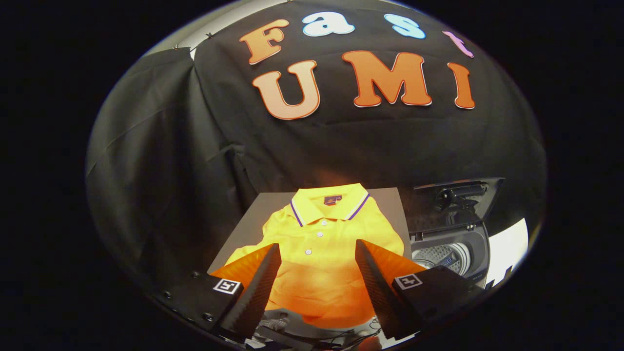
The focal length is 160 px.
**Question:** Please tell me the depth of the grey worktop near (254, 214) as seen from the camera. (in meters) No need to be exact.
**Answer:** It's about 0.45 meters away.

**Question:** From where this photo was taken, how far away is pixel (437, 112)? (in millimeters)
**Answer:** Maybe 491 millimeters.

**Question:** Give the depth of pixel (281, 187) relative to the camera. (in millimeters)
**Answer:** Approximately 907 millimeters.

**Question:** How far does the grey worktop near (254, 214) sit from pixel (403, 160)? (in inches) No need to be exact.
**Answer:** I get 27 inches.

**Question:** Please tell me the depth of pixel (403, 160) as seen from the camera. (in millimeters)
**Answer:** I'd estimate 667 millimeters.

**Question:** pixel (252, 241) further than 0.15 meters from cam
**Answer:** Yes

